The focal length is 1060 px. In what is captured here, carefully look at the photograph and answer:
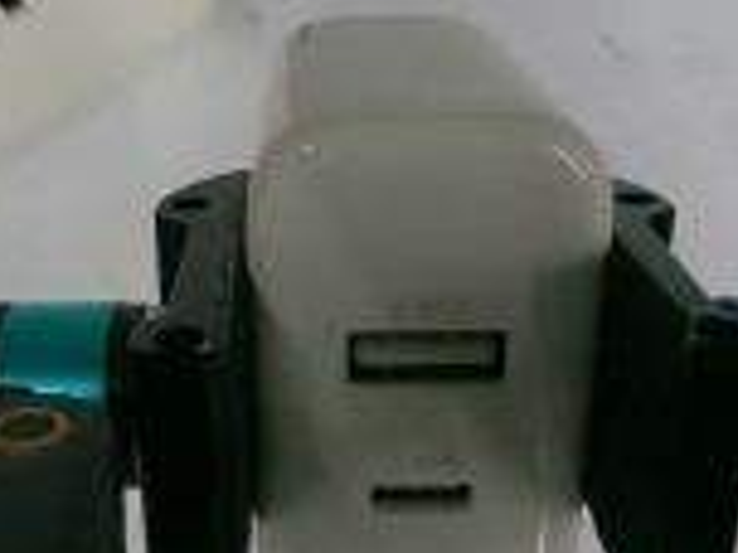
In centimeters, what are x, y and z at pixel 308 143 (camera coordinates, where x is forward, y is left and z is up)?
(8.9, 0.5, 1.1)

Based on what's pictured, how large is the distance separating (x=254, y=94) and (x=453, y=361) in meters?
0.188

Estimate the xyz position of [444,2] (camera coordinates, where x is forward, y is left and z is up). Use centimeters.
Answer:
(27.8, -1.9, 7.2)

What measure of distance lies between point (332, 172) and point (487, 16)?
0.203 meters

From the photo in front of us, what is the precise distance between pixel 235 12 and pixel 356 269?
0.192m

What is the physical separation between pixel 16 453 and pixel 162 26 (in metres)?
0.183

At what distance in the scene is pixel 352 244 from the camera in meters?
0.091

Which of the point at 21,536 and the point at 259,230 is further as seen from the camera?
the point at 259,230

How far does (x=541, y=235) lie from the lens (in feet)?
0.304

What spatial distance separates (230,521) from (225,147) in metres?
0.194

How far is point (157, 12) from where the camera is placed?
0.237m

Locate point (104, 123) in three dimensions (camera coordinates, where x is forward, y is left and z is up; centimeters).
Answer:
(26.5, 6.8, 3.9)

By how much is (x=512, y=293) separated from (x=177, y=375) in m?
0.031

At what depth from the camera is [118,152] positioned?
26.7cm

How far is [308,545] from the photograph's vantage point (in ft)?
0.330

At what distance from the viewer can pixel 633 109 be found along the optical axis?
290 millimetres

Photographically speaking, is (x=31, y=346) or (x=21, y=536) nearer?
(x=21, y=536)

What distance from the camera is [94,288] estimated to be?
0.269 meters

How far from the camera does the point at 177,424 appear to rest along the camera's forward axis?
80mm

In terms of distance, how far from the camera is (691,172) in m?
0.295
